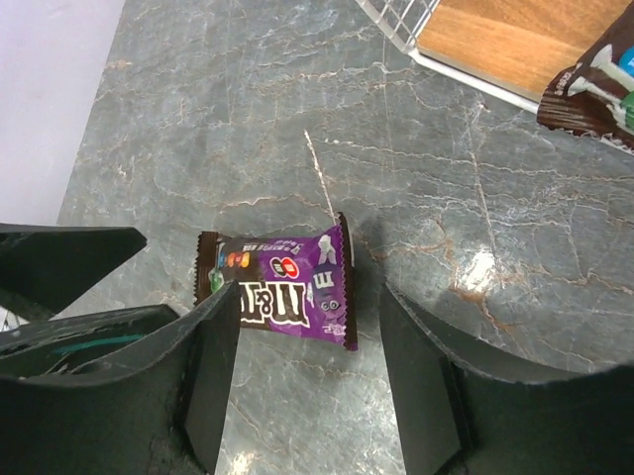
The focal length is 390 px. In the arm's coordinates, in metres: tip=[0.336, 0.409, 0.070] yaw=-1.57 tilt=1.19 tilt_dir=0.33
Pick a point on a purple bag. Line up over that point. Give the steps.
Purple bag: pixel (295, 282)
Where the gripper would land: (352, 296)
Offset right in the image: about -0.035 m
Offset up in the image: about 0.009 m
Image right, in the arm's axes = (cos(yaw), sin(yaw)) = (cos(-1.57), sin(-1.57)) = (0.001, -1.000)
Image up, in the arm's axes = (-sin(yaw), cos(yaw)) = (1.000, 0.001)
Move = offset right * image right + offset up * image up = -0.035 * (0.001, -1.000) + 0.009 * (1.000, 0.001) = (0.009, 0.035) m
Target = tip + move = (0.336, 0.409) + (0.009, 0.035) = (0.345, 0.444) m
Distance to move = sqrt(0.009^2 + 0.035^2) = 0.036 m
Lined up already (within 0.02 m)? 0.036 >= 0.02, so no
